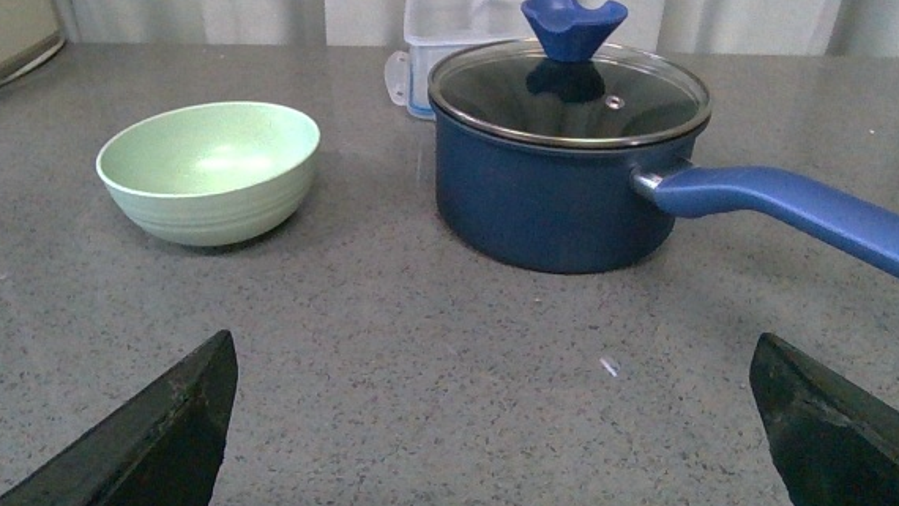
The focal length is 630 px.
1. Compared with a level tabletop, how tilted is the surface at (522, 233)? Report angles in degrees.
~86°
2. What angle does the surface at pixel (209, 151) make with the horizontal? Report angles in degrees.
~67°
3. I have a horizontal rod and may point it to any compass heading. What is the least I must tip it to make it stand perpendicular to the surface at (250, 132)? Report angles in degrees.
~15°
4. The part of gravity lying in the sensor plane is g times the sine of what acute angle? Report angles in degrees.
~55°
